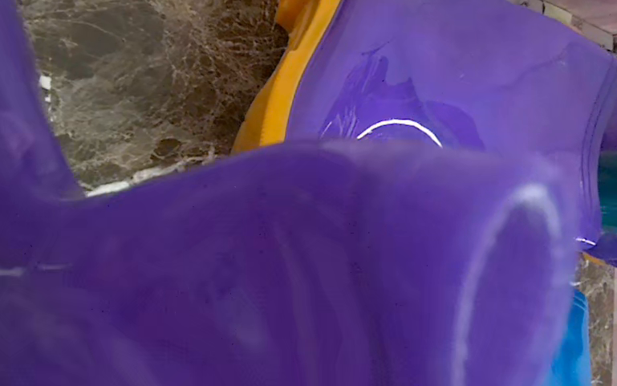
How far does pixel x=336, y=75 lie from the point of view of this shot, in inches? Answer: 11.3 inches
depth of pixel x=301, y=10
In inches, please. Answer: 13.1 inches
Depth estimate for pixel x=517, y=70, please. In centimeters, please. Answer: 36.1 centimeters
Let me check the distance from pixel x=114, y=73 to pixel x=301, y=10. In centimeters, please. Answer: 11.4 centimeters
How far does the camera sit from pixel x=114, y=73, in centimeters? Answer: 29.6 centimeters
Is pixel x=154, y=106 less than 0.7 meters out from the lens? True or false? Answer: True
